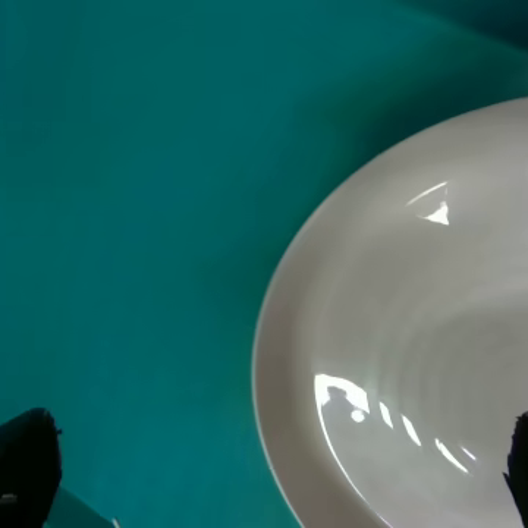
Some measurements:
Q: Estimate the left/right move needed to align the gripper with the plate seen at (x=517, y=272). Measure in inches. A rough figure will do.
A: Right by 3 in.
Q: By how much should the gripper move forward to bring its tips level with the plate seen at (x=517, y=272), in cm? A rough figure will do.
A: 6 cm.
